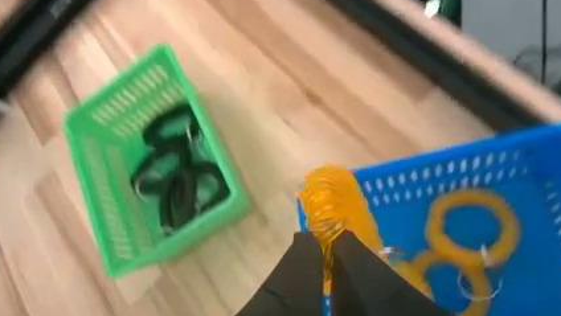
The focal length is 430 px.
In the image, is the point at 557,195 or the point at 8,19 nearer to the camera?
the point at 557,195

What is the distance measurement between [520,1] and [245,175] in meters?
1.162

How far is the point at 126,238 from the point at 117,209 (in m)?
0.027

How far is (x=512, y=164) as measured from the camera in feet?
0.825

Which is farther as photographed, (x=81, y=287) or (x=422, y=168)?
(x=81, y=287)

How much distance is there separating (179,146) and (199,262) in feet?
0.331

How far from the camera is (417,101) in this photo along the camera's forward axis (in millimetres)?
312

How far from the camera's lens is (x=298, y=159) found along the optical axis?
0.333 m

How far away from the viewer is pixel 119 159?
38.6cm

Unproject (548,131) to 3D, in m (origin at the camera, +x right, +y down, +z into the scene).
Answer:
(0.137, -0.013, 0.219)

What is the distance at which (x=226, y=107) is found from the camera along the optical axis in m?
0.374

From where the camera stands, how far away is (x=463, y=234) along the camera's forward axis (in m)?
0.269

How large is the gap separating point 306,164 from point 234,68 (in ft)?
0.385

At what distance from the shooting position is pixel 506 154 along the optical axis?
23.9cm

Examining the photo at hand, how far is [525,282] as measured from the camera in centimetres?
24.8

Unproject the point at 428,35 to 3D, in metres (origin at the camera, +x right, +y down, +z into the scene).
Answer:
(0.105, -0.087, 0.308)

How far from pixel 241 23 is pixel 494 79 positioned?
0.222m

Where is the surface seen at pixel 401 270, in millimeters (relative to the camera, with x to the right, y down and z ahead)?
(75, 70, 261)

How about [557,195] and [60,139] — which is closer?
[557,195]

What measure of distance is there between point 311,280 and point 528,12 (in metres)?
1.337

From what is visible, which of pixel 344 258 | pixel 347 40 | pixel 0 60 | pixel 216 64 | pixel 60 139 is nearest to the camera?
pixel 344 258

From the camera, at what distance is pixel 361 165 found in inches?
12.31

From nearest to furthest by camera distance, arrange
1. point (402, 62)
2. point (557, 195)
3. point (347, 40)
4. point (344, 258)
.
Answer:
point (344, 258), point (557, 195), point (402, 62), point (347, 40)
